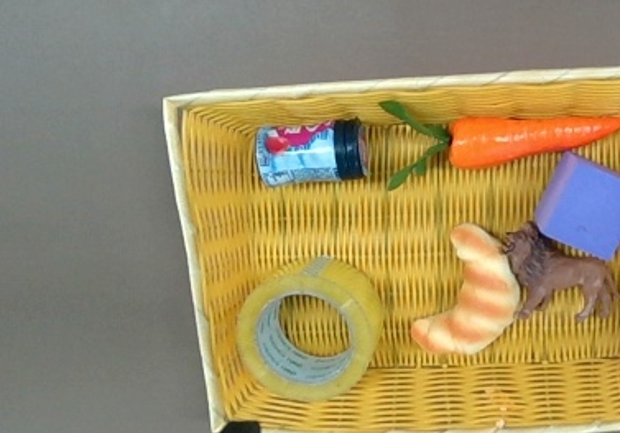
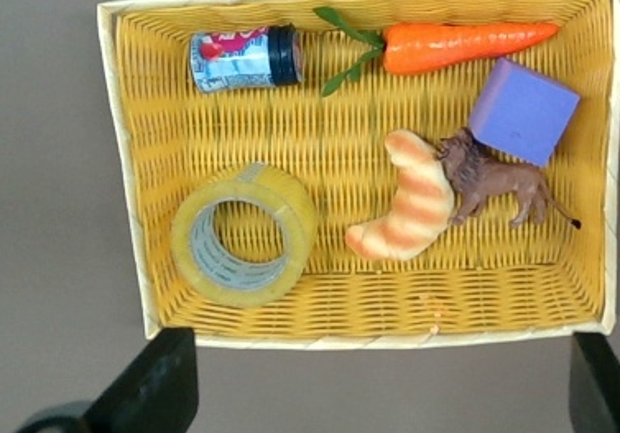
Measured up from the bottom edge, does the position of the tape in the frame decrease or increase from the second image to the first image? Decrease.
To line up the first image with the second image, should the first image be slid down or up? Up.
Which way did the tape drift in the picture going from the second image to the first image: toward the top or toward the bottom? Toward the bottom.
